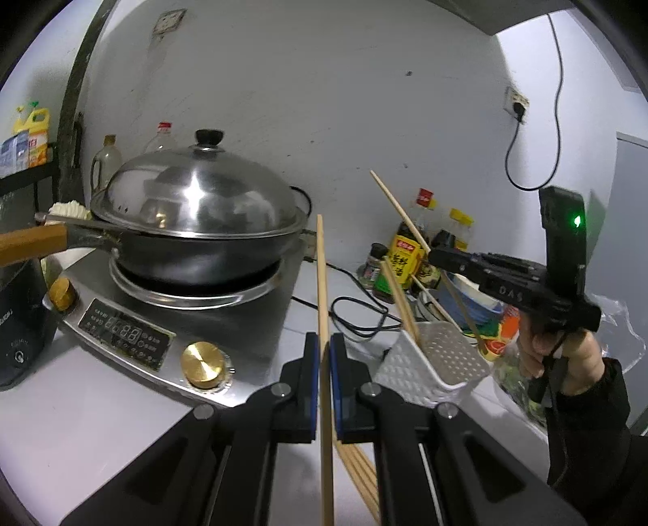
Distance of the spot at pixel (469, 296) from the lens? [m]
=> About 0.414 m.
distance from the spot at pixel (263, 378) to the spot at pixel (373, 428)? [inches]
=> About 6.6 in.
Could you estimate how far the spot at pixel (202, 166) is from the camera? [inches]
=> About 9.4 in.
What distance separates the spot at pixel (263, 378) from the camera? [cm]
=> About 21.2 cm.
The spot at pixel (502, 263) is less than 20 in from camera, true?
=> Yes.
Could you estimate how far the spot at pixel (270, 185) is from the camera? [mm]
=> About 309 mm.
